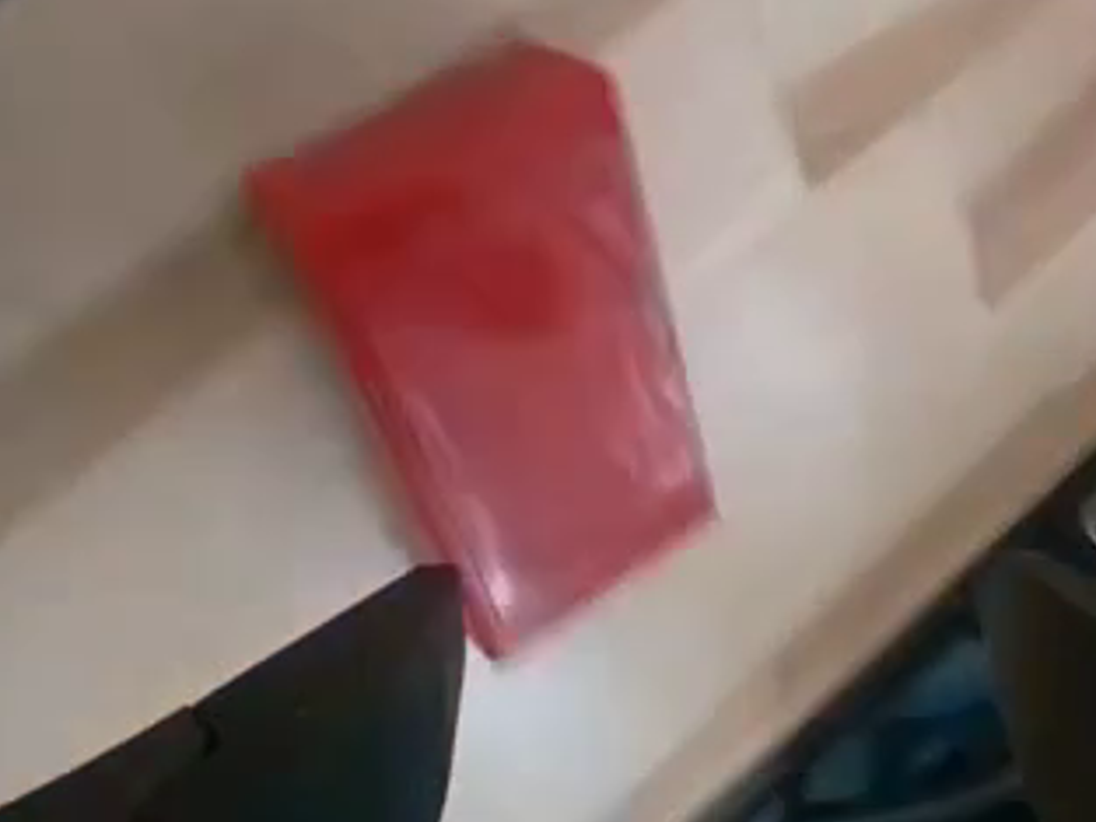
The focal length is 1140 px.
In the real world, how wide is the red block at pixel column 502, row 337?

roughly 34 mm

